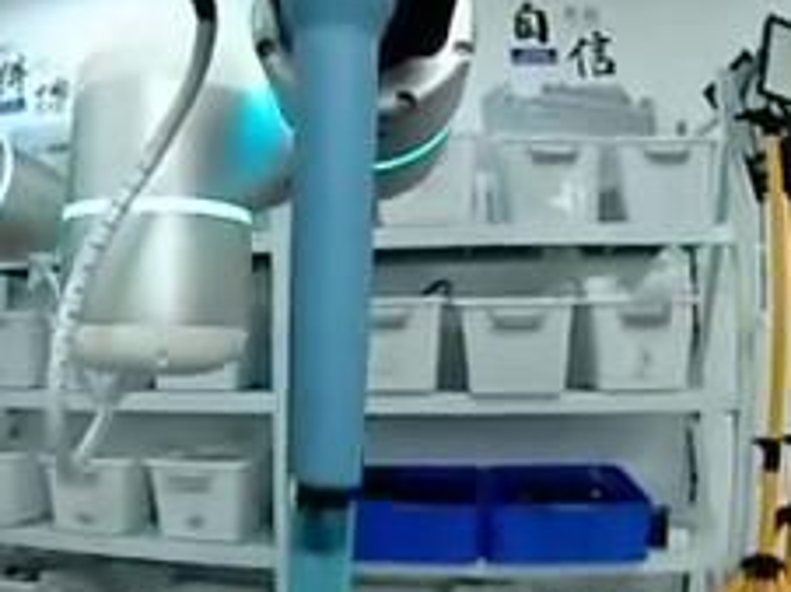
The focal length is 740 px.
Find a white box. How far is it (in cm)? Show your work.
Location: (516, 334)
Endpoints: (512, 299), (512, 394)
Span in pixels = 394 - 299 = 95 px
True span ≈ 22.7 cm
Depth = focal length * true span / span in pixels = 740 * 22.7 / 95 = 176.8 cm
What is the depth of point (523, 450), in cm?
227.5
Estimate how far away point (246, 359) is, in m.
2.044
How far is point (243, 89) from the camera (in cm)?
35.6
